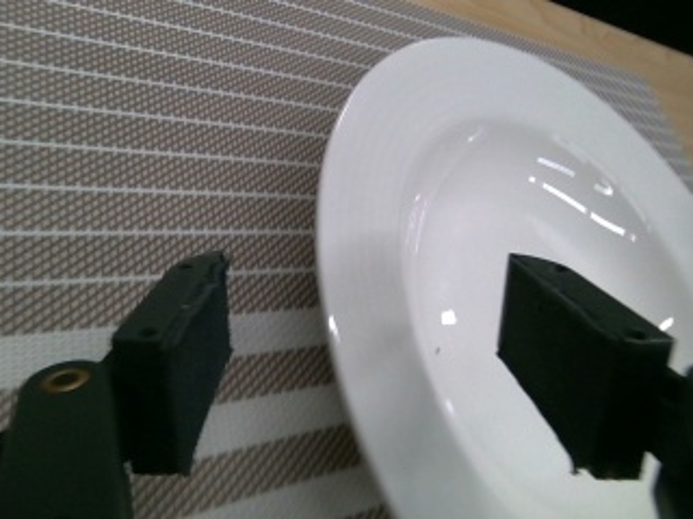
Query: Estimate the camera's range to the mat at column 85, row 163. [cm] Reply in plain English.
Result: It's about 12.2 cm away.
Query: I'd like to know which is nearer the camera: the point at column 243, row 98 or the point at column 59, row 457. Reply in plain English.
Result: I'd say the point at column 59, row 457.
